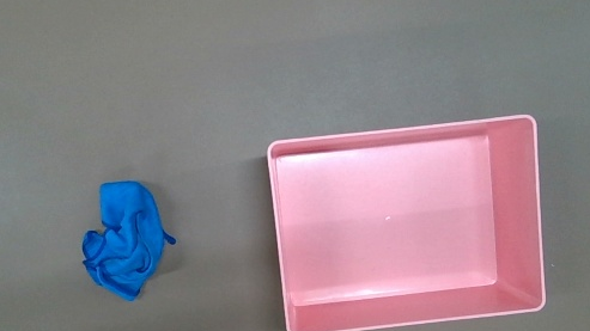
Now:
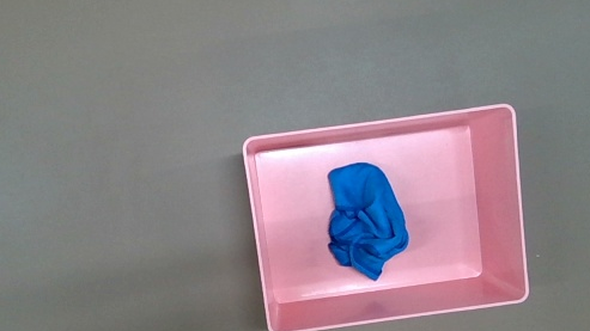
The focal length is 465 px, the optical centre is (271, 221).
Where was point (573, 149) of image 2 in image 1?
out of view
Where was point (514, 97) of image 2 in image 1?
[533, 108]
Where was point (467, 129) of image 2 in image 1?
[486, 139]
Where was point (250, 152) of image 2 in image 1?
[273, 156]
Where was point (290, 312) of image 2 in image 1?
[307, 315]
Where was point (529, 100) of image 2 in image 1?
[548, 112]
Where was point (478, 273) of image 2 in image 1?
[493, 280]
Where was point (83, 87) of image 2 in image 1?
[108, 88]
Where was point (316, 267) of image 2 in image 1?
[333, 271]
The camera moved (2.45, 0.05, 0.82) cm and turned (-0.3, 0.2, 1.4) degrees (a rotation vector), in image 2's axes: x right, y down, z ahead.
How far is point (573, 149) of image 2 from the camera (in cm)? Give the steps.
Match in image 1: out of view, so can't triangulate
Depth by eye ~ 63.2 cm
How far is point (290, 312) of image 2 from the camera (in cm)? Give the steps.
Match in image 1: (307, 315)
Lens distortion: small
Corrected for the turn = (307, 315) rotated by (0.3, -0.2, -1.4) degrees = (308, 312)
Disparity in x = 308 - 290 = 18 px
Pixels from centre = 308 - 271 = 37 px
Depth = (focal length * move right - pixels from centre * move ahead) / disparity = (465 * 2.45 - 37 * 0.82) / 18 = (1139.25 - 30.34) / 18 = 1108.91 / 18 = 61.6 cm
